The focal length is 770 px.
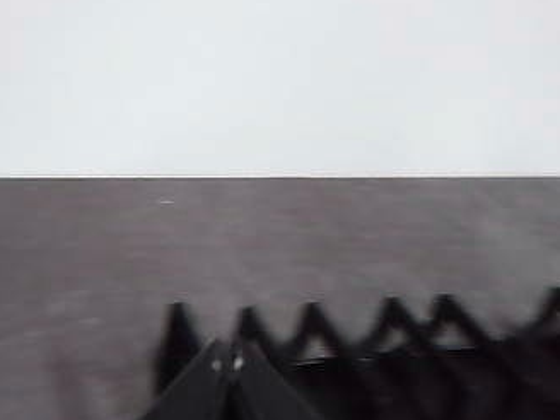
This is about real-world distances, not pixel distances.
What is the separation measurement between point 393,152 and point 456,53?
0.452ft

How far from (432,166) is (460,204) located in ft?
0.28

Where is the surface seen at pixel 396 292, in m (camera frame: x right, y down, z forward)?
(0.109, 0.078, 0.735)

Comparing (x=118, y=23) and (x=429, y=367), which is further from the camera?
(x=118, y=23)

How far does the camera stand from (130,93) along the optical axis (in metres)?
0.79

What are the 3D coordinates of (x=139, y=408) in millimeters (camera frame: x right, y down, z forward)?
(-97, 137, 528)

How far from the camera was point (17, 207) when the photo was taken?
72.6 cm

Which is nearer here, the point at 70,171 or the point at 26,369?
the point at 26,369

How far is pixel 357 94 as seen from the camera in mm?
903

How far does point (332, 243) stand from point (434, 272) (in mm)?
105

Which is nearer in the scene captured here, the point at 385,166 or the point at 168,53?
the point at 168,53

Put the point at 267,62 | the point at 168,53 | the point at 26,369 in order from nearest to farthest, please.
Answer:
the point at 26,369
the point at 168,53
the point at 267,62

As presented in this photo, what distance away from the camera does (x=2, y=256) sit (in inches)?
25.56

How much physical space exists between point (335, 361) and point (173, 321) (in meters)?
0.14

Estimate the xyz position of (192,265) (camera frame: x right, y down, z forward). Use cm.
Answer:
(-8.0, 5.1, 69.9)

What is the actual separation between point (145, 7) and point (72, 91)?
0.11 m

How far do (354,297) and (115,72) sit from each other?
1.061 ft

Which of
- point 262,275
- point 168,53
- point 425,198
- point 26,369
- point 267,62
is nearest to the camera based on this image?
point 26,369

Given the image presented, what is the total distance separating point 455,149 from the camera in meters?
1.00

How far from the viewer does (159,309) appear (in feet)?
2.08

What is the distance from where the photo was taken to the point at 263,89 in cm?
84.8

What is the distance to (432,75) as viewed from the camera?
930 mm

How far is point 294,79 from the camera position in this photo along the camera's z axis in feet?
2.81
